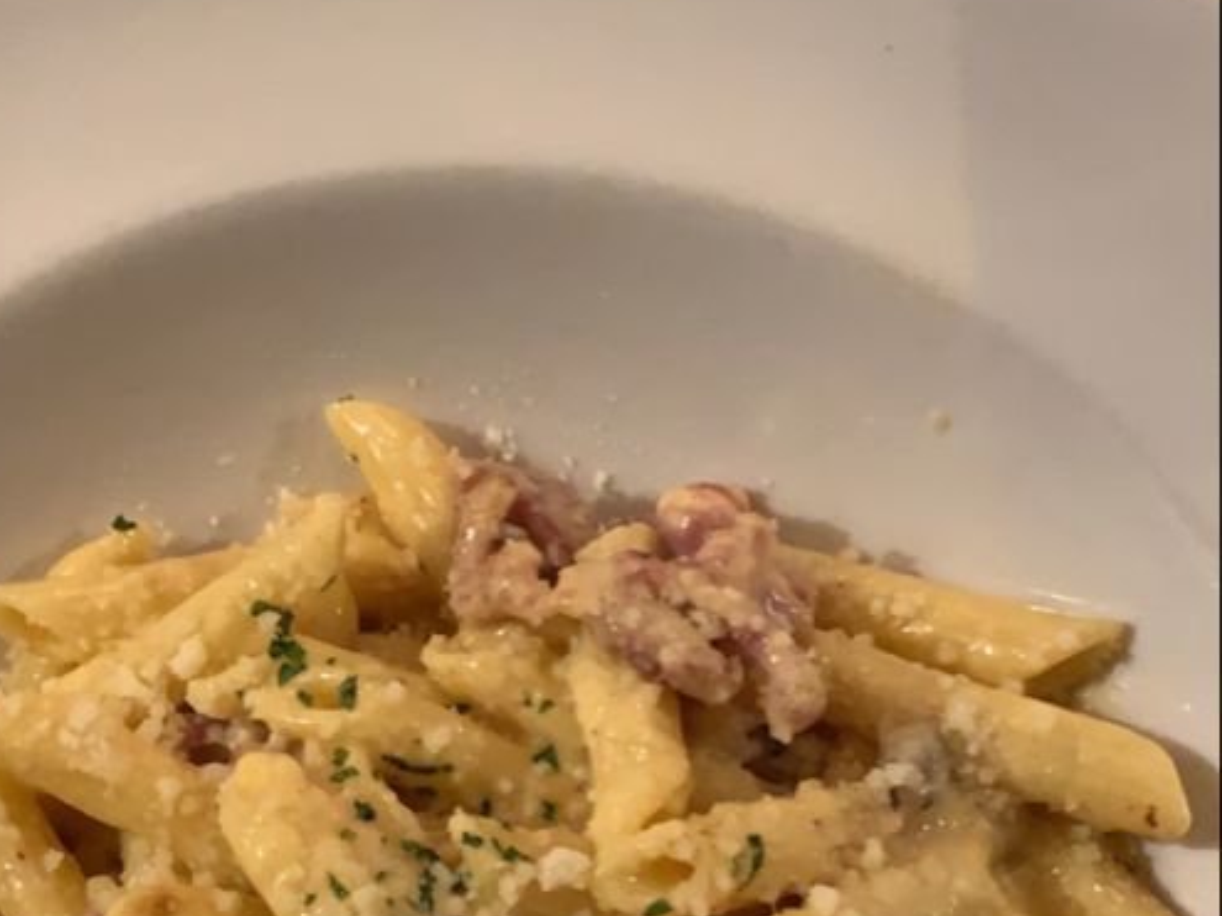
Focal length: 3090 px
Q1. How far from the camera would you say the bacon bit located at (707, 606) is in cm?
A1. 33.7

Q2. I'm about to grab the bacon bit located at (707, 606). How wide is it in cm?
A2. 2.1

